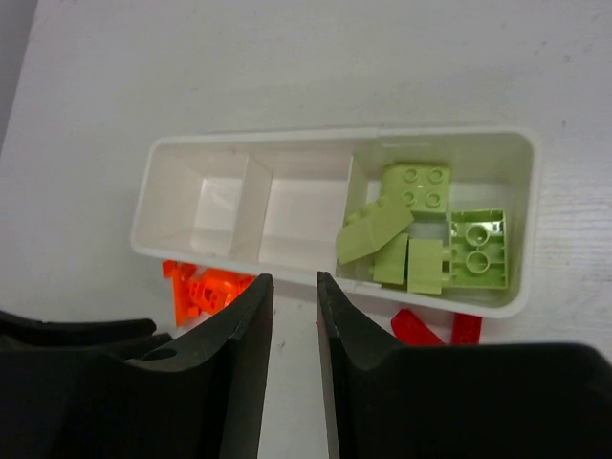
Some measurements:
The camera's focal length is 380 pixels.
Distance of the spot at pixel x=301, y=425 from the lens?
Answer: Roughly 27.8 cm.
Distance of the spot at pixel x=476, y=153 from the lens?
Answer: Roughly 22.1 cm.
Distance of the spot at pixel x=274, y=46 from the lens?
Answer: Roughly 35.7 cm.
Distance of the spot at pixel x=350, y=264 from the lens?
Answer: Roughly 24.2 cm.
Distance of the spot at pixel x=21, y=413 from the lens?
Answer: Roughly 3.1 cm.
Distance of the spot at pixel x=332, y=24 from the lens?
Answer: Roughly 33.1 cm.
